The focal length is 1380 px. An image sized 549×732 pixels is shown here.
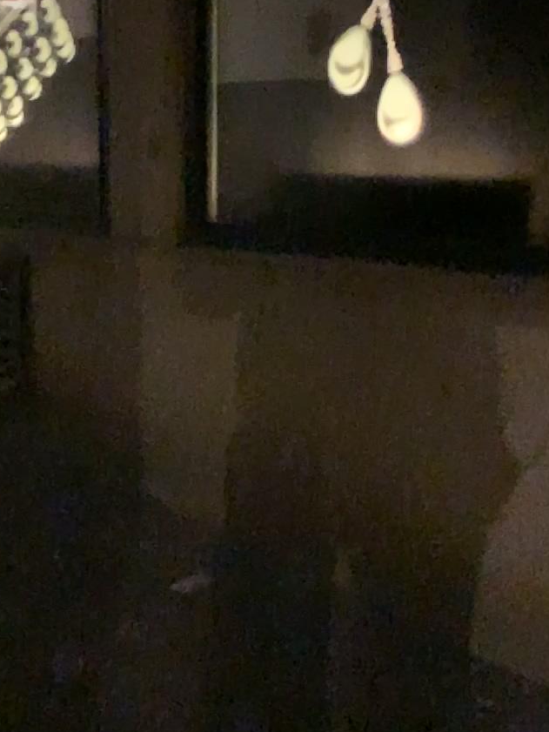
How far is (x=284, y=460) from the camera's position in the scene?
317 cm

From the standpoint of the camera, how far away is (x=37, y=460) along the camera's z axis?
3.75 metres

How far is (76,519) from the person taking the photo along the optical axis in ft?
11.1

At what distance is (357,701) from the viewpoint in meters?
2.66

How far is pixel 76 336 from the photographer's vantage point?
143 inches

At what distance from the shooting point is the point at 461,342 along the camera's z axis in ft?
9.19

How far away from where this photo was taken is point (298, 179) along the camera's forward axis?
3.15 meters

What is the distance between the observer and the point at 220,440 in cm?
331

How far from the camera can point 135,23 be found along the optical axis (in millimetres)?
3402
